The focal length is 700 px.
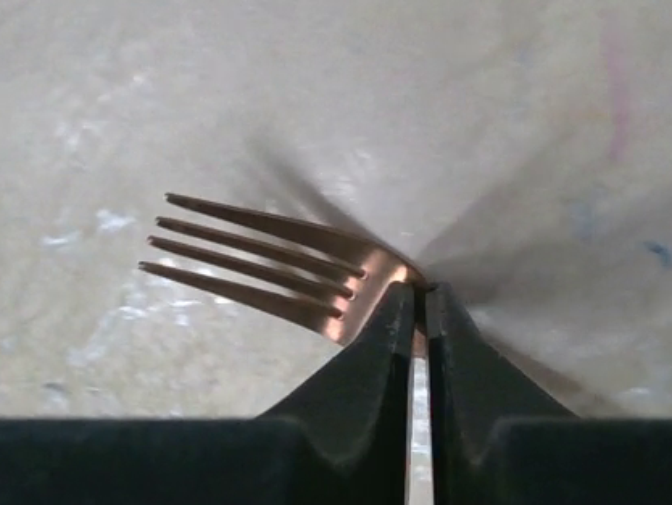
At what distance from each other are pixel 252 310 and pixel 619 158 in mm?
90

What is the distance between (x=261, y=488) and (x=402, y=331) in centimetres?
8.0

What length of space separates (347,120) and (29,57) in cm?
7.5

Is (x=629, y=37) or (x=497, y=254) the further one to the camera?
(x=497, y=254)

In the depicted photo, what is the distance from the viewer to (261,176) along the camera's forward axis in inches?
6.13

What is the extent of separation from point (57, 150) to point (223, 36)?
53 mm

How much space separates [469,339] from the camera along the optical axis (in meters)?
0.107

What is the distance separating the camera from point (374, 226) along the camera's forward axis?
151 mm

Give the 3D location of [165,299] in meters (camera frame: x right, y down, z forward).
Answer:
(-0.041, 0.011, 0.178)

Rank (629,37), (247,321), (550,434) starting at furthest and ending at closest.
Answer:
(247,321) > (629,37) > (550,434)

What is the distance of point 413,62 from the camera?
13.5cm

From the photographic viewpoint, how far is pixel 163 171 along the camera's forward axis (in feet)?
0.538

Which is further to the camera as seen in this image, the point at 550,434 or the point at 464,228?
the point at 464,228

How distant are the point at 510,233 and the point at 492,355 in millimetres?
47

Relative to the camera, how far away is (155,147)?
0.162 meters

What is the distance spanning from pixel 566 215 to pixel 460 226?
22mm

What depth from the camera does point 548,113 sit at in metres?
0.130

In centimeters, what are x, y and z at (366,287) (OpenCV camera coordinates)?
(0.7, 0.8, 15.7)

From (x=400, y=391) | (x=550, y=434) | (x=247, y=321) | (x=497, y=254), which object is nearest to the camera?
(x=550, y=434)

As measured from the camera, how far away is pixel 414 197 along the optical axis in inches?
5.73

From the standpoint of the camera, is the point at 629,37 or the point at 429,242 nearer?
the point at 629,37

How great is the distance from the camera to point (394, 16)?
13.3cm

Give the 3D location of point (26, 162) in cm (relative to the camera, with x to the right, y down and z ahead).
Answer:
(-7.3, -2.2, 17.6)
